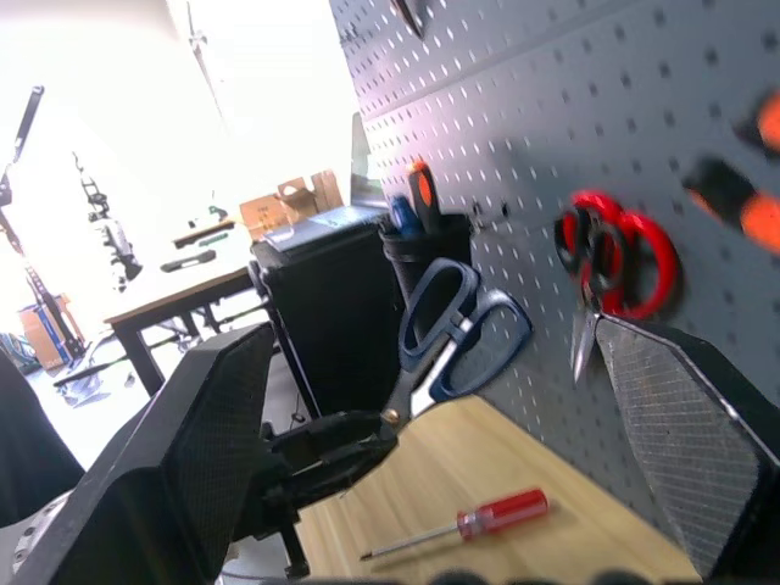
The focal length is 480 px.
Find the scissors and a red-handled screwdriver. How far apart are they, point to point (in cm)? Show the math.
Scissors: at (600, 237), depth ≈ 29.6 cm
Red-handled screwdriver: at (505, 512), depth ≈ 43.2 cm
Offset across the image ≈ 23.4 cm
Depth offset = 43.2 − 29.6 = 13.6 cm
Distance = √(offset across the image² + depth offset²) = √(23.4² + 13.6²) = 27.1 cm
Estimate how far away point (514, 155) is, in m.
0.375
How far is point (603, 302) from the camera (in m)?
0.317
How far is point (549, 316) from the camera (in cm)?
40.6
